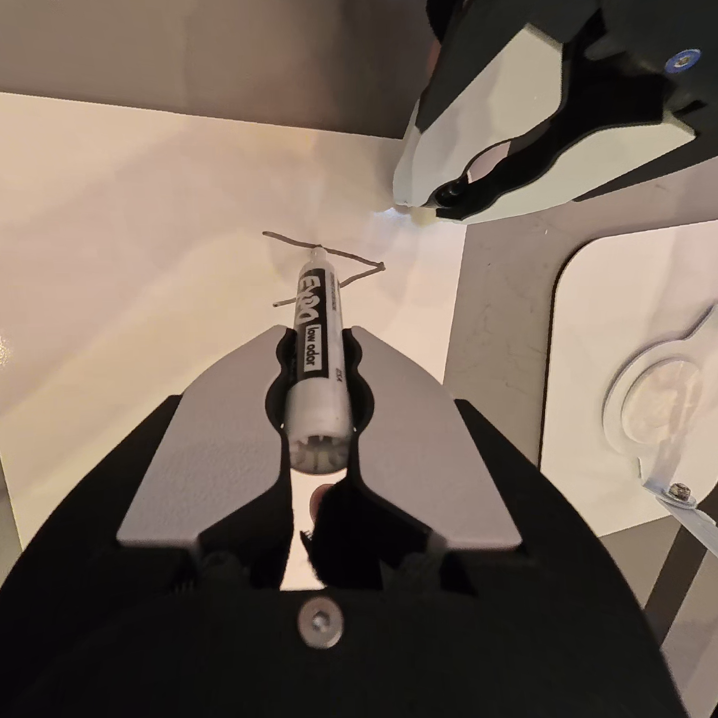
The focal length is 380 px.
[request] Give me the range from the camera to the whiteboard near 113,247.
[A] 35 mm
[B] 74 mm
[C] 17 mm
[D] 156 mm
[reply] [D] 156 mm
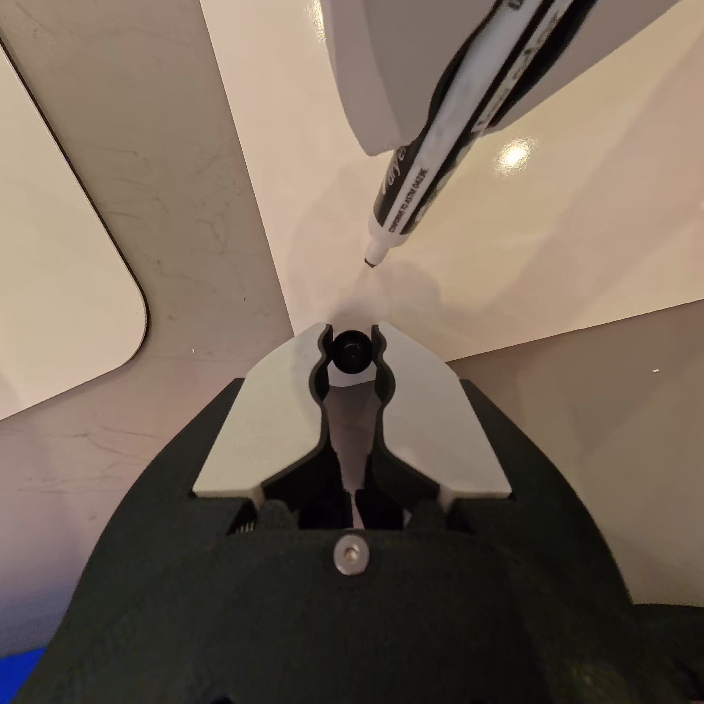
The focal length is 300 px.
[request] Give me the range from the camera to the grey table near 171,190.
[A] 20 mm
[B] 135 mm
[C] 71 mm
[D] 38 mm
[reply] [B] 135 mm
